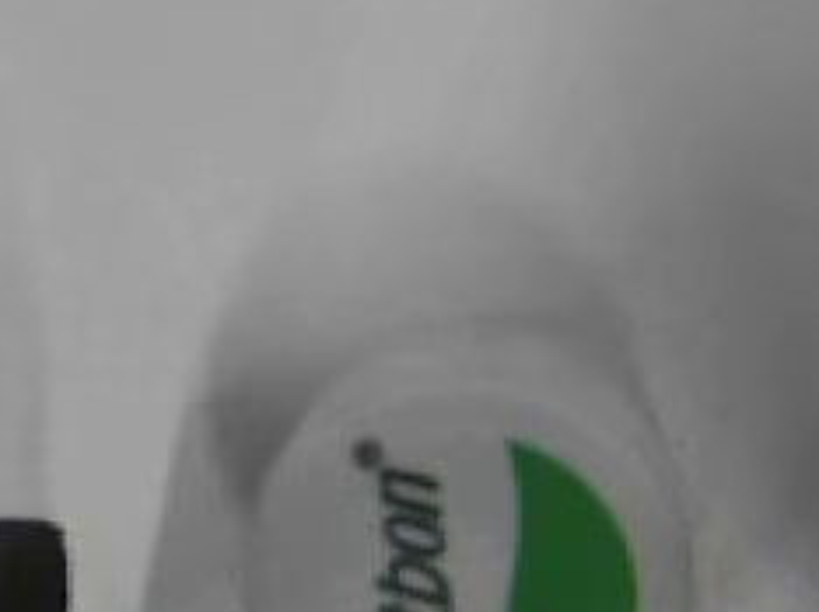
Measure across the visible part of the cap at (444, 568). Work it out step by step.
True span ≈ 2.9 cm
Edges: (243, 568), (694, 568)
Apparent span = 694 - 243 = 451 px
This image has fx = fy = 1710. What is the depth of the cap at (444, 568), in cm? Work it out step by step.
Depth = focal length × true span / apparent span = 1710 × 2.9 / 451 = 11.0 cm
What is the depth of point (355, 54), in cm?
11.6
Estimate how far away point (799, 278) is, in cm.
11.7
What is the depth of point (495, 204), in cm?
11.7
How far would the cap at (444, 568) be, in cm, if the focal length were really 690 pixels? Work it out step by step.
Depth = focal length × true span / apparent span = 690 × 2.9 / 451 = 4.4 cm
